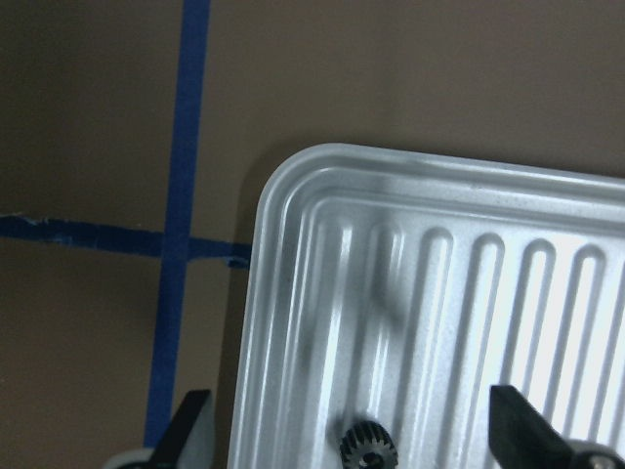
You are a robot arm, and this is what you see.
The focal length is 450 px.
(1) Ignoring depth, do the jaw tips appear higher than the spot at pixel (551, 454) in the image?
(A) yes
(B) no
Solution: A
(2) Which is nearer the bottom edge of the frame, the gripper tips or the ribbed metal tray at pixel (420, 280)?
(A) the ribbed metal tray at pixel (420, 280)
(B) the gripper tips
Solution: B
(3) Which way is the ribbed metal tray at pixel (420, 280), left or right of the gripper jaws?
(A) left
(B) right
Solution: B
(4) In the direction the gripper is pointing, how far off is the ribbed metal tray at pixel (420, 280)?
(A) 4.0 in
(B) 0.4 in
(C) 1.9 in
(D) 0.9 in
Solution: D
